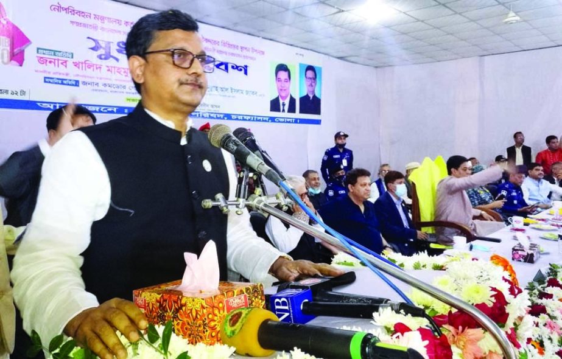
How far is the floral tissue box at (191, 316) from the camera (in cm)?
86.7
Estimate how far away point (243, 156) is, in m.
1.052
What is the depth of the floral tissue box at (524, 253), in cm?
248.6
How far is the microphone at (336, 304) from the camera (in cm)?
105.6
